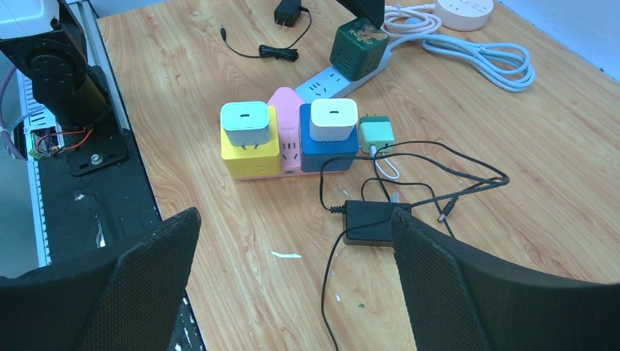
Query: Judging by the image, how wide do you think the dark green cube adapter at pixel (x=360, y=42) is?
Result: About 7.4 centimeters.
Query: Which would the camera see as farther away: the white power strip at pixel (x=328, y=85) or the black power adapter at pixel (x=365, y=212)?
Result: The white power strip.
